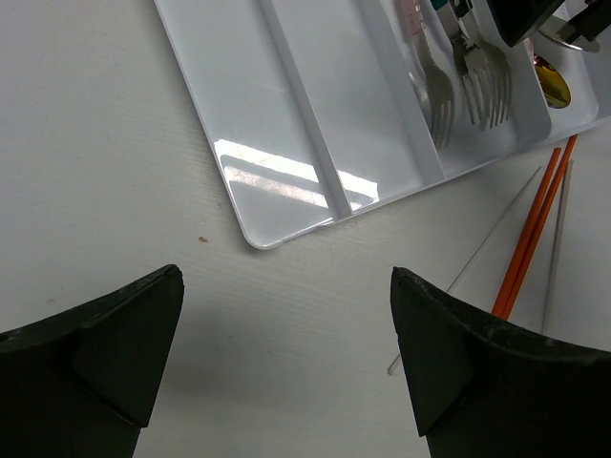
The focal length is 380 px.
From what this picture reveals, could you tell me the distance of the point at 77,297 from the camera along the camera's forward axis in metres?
0.280

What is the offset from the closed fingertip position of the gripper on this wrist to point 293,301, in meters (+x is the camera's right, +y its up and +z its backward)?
(0.001, -0.040, -0.156)

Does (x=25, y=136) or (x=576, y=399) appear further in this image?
(x=25, y=136)

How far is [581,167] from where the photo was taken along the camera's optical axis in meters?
0.349

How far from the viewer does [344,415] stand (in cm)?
31.0

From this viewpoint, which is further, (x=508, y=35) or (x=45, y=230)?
(x=45, y=230)

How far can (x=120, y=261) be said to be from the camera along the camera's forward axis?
0.285 metres

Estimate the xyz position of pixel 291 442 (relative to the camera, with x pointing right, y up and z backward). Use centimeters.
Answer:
(-0.5, -17.1, -30.3)

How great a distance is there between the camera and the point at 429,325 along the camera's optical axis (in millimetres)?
104

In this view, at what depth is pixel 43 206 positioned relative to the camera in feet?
0.911

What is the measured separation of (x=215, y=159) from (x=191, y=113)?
0.137ft

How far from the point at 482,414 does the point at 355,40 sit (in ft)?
1.022

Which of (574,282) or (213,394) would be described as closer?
(213,394)

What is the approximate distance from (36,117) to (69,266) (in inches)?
4.50

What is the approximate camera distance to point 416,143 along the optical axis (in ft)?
1.018

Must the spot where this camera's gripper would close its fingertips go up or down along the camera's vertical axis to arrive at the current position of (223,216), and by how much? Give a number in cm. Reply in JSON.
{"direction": "up", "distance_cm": 3.0}

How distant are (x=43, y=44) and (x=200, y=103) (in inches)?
4.85

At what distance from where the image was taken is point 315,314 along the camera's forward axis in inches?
12.13

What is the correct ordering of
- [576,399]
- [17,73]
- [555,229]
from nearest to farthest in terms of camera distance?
[576,399]
[17,73]
[555,229]

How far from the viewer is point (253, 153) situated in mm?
300

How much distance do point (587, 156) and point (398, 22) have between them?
219mm

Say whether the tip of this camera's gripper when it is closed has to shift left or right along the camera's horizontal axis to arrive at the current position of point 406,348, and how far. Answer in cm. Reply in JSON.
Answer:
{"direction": "right", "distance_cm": 4.2}

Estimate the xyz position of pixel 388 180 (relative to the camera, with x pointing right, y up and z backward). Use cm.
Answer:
(7.6, 4.4, -31.6)

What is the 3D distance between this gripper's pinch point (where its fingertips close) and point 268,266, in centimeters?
15.5

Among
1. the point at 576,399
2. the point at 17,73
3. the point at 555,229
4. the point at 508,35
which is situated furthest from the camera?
the point at 555,229

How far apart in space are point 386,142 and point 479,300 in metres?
0.162

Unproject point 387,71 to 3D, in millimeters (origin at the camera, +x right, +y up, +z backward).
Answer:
(75, 136, -314)
